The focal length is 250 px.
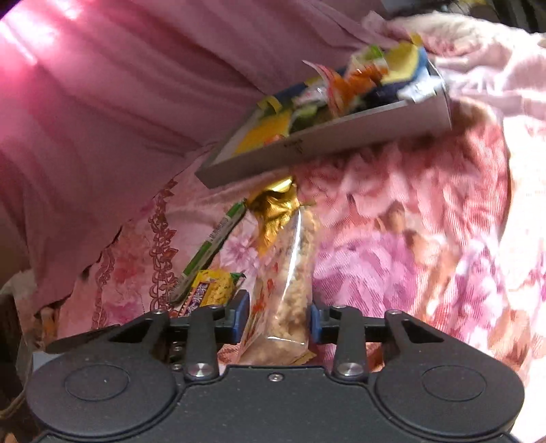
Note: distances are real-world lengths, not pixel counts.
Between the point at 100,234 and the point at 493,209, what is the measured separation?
73.0cm

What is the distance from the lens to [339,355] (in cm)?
6.4

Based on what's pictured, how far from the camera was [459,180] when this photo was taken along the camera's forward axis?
159 millimetres

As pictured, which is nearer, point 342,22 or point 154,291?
point 154,291

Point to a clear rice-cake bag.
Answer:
(285,289)

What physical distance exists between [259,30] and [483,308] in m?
0.701

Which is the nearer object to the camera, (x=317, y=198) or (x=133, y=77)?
(x=317, y=198)

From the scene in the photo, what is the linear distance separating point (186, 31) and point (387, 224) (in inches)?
23.75

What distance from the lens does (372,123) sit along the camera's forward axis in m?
0.216

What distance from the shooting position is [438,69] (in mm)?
255

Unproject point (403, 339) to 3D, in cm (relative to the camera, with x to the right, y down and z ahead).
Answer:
(4.1, 3.3, 6.9)

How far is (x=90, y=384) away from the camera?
0.041m

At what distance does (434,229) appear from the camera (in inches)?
6.25

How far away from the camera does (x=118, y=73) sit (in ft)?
1.409

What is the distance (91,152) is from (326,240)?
2.192ft

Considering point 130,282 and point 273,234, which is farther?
point 130,282

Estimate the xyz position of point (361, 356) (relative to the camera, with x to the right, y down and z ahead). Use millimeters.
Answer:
(24, 34, 62)

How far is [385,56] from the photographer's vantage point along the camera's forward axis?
33.3cm
